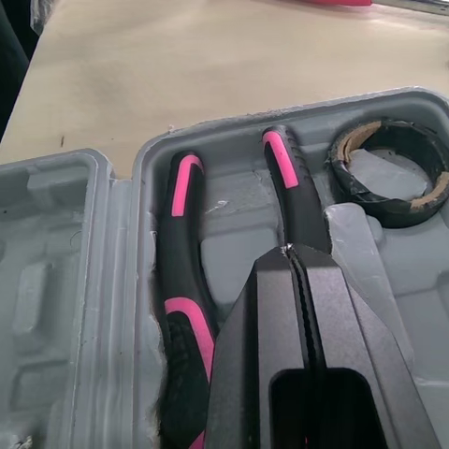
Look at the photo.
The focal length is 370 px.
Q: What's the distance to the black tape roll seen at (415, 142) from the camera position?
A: It's 5.4 inches away.
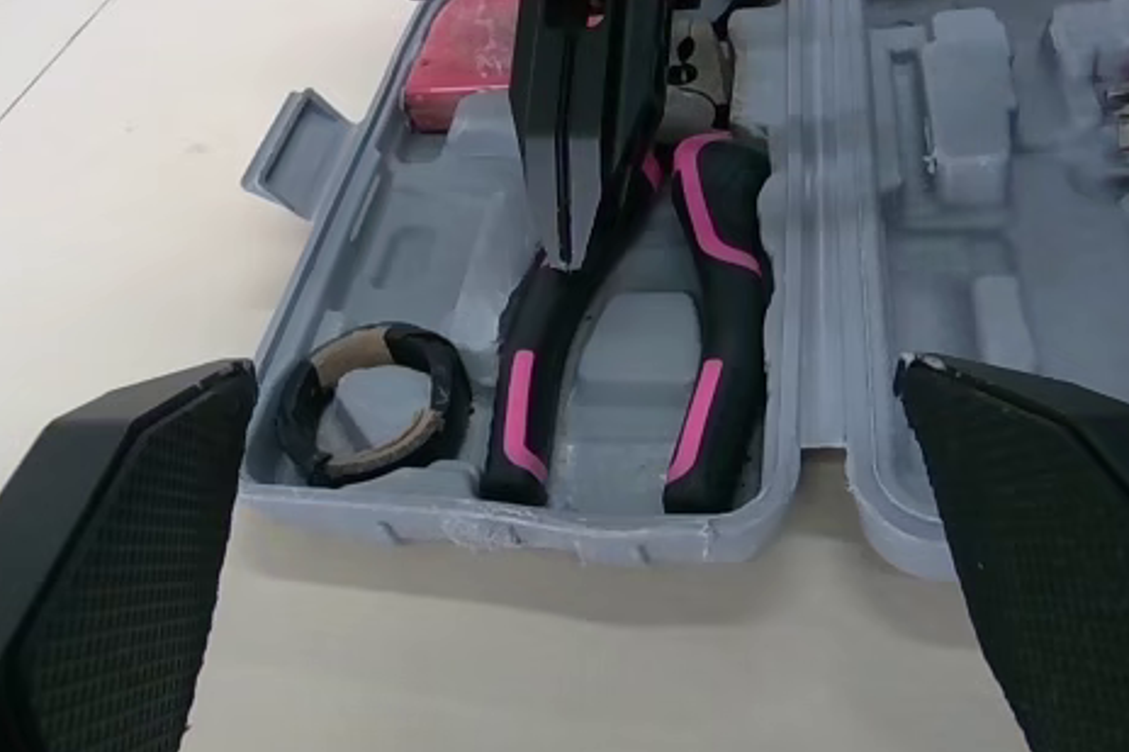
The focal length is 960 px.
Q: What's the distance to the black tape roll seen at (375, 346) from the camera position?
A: It's 8.9 inches away.
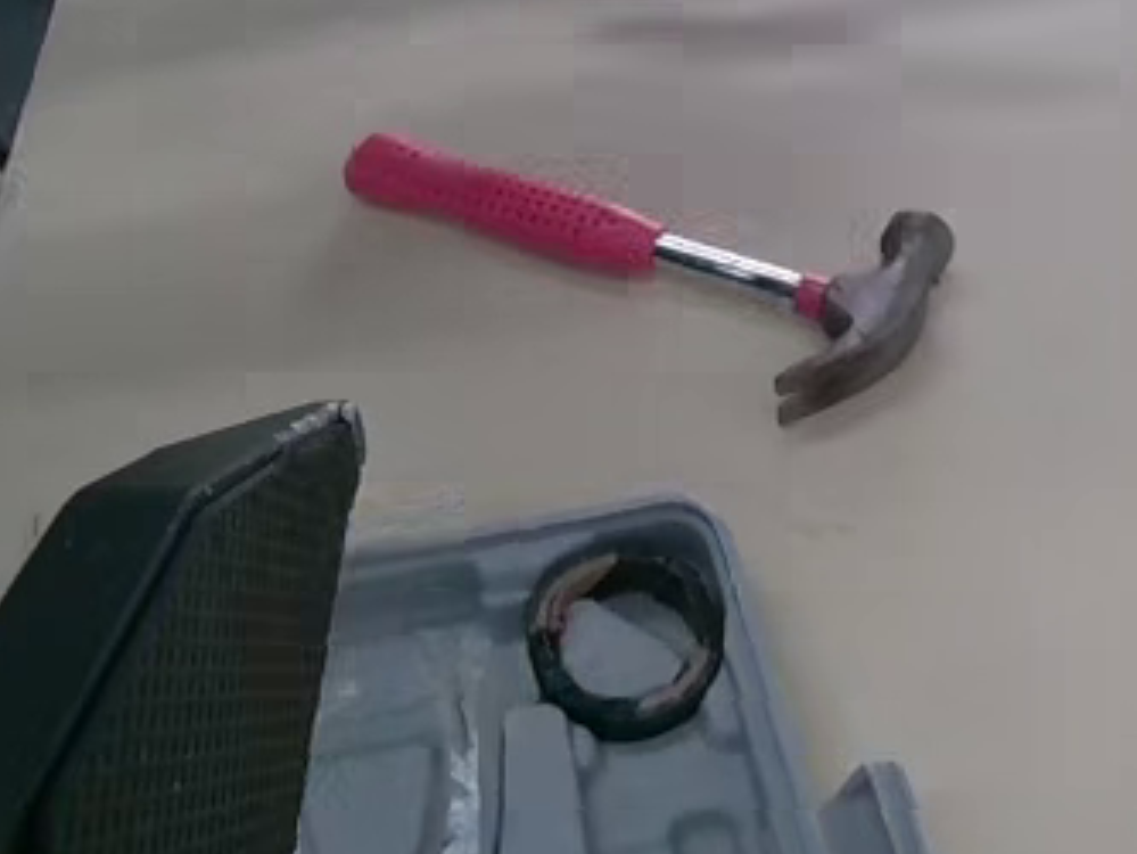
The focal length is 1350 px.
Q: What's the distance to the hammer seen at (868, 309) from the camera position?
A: It's 14.0 inches away.
